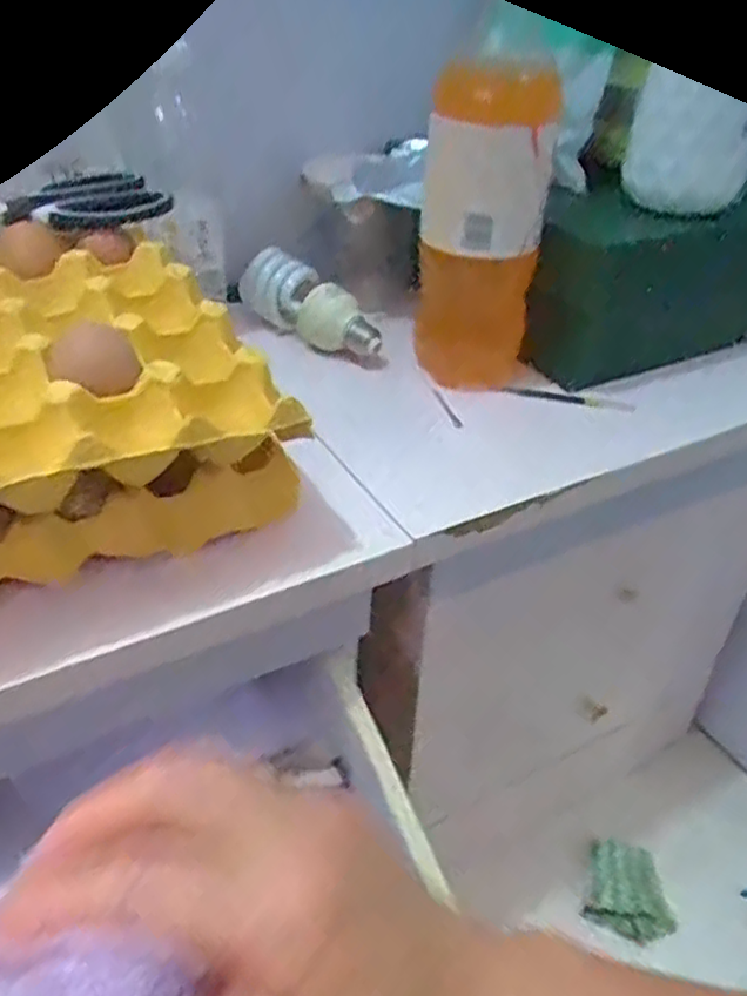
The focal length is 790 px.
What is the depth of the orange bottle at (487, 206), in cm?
60.2
